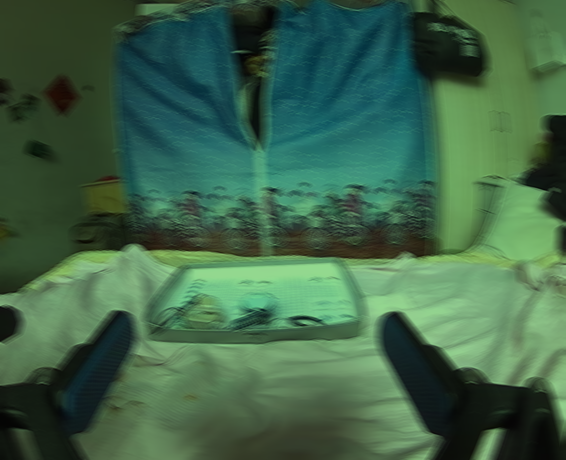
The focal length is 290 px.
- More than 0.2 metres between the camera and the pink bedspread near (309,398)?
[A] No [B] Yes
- [B] Yes
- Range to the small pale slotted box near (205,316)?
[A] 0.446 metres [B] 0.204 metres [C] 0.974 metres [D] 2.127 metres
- [A] 0.446 metres
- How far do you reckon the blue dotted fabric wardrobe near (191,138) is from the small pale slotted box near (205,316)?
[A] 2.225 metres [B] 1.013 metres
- [B] 1.013 metres
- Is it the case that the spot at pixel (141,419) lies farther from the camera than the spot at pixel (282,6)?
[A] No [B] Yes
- [A] No
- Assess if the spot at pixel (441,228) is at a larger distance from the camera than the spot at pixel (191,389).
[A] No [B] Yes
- [B] Yes
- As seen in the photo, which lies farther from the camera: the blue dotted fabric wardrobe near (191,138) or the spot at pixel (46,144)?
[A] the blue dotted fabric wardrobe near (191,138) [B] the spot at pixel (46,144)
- [B] the spot at pixel (46,144)
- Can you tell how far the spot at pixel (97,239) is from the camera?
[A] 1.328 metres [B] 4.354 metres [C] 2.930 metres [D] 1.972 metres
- [A] 1.328 metres
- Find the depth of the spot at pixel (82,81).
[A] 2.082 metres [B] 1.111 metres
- [A] 2.082 metres
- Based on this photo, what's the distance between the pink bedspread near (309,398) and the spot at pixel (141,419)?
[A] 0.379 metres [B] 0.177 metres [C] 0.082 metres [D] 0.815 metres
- [B] 0.177 metres
